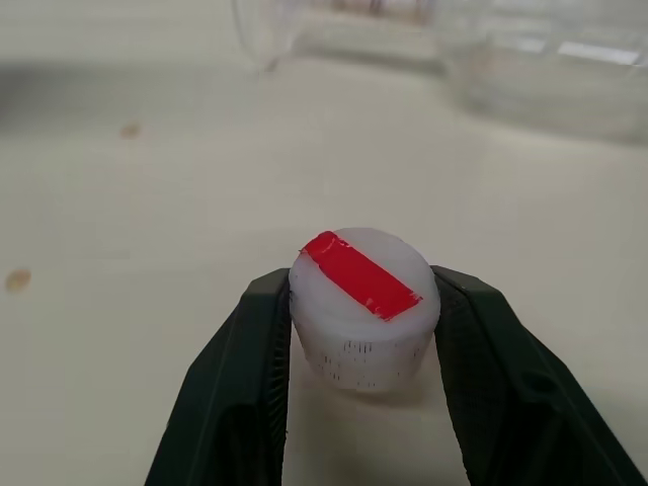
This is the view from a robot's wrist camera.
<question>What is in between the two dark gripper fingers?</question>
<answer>A white bottle cap with a red stripe on top is between the gripper fingers.</answer>
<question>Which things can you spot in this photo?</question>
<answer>I can see a white cap with a red stripe, two dark gripper fingers, clear transparent containers in the background, and a pale surface with a couple of brownish spots.</answer>
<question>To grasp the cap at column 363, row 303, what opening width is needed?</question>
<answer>3.1 centimeters</answer>
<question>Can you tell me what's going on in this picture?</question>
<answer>A gripper with two dark fingers is around a white cap marked with a red stripe above a pale surface, with blurry clear containers in the background.</answer>
